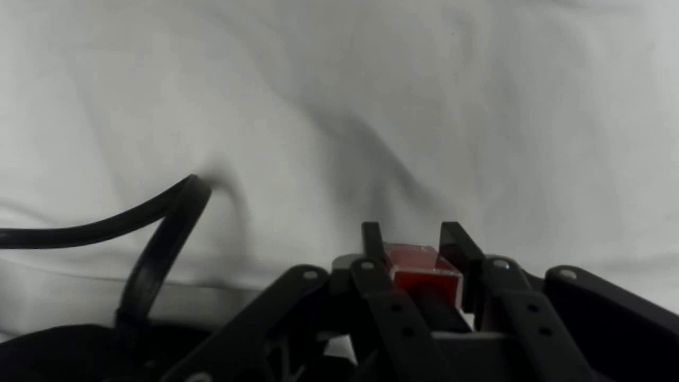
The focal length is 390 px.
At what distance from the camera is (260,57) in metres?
0.257

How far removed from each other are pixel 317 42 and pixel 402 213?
0.418 feet

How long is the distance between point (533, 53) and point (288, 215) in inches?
7.63

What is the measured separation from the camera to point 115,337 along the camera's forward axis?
184 millimetres

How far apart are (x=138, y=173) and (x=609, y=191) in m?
0.322

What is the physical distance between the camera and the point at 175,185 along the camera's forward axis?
270 mm

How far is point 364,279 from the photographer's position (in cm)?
11.8

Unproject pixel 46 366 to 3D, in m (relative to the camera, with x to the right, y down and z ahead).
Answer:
(-0.148, 0.087, 0.196)

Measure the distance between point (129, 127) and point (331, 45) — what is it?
149mm

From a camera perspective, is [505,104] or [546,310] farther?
[505,104]

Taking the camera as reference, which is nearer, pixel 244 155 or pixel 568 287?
pixel 568 287

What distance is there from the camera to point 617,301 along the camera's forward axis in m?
0.106

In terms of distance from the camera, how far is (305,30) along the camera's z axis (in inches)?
9.96

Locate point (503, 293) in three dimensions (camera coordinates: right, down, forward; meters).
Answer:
(0.044, 0.027, 0.106)

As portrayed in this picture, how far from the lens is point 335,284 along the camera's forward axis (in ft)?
0.410

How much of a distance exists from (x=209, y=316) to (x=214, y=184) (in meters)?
0.095

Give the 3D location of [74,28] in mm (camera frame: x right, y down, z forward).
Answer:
(-177, -109, 258)

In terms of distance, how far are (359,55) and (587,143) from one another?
0.529 ft

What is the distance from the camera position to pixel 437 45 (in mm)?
251

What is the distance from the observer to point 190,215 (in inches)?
8.04

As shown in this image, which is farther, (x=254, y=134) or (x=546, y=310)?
(x=254, y=134)
